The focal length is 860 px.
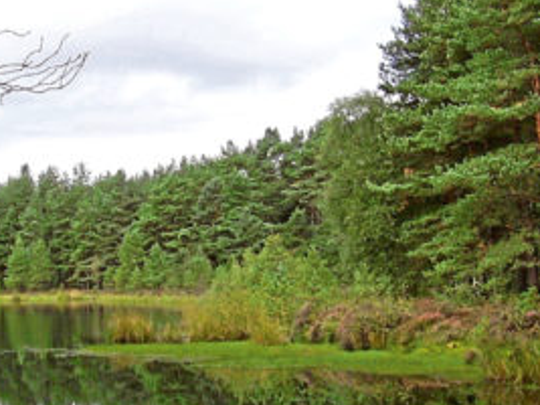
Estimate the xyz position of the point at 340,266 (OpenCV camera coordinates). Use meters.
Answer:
(2.43, 2.23, 30.40)

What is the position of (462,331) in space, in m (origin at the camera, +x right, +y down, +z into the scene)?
(3.75, 2.54, 17.38)

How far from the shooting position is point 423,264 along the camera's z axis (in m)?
24.2

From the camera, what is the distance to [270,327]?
65.9 feet

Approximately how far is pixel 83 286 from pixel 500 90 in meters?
53.7

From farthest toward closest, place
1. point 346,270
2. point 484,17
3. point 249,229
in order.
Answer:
point 249,229 > point 346,270 > point 484,17

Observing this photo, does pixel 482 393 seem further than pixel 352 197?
No

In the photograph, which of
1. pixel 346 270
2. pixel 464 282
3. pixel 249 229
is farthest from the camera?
pixel 249 229

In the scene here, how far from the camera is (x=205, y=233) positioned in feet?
185

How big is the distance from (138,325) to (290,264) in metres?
5.69

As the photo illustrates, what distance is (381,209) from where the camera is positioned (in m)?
22.8

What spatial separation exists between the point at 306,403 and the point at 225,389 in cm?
220

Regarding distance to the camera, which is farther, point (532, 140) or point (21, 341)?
point (21, 341)

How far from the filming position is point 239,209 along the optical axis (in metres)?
55.3

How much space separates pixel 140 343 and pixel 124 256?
38071mm

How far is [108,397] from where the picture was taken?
1400cm

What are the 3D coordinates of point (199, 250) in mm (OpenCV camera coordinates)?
(-4502, 3012, 54000)

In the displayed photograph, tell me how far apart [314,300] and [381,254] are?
276cm

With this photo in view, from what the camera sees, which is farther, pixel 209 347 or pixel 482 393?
pixel 209 347

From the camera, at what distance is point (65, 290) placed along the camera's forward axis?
62.5 meters

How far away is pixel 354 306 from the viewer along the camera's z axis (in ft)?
66.2

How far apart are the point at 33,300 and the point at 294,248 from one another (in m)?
18.3

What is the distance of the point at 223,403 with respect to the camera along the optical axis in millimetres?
13246
